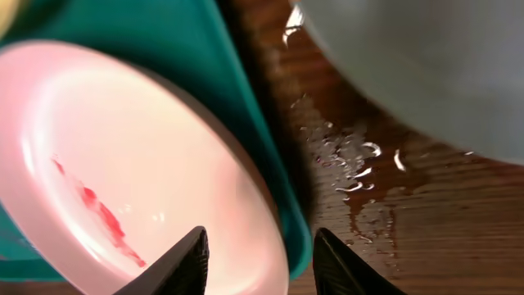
The light blue plate near column 426, row 66, left or right of the fingertips, and how much?
a. left by 0.058 meters b. right by 0.058 meters
Answer:
b
How far ahead of the fingertips is the light blue plate near column 426, row 66, measured along the gripper's pointing direction?
a. 0.023 meters b. 0.011 meters
Answer:
a
need the TCP aimed at the light blue plate near column 426, row 66, camera frame up or down?
a. down b. up
Answer:
b
